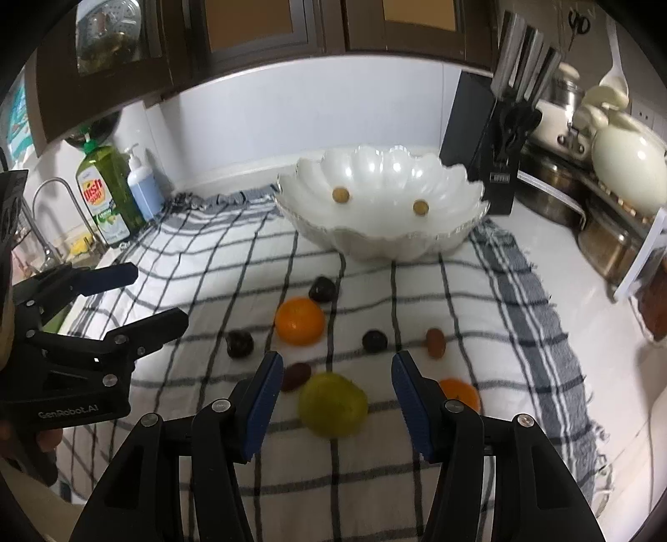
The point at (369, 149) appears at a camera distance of 409 millimeters.
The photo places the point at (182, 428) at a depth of 65 millimeters.
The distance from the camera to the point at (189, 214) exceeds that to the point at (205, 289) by 127 millimeters.
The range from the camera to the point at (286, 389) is 196 millimeters.
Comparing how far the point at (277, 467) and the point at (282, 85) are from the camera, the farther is the point at (282, 85).
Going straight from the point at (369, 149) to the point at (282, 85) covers 202 millimeters.
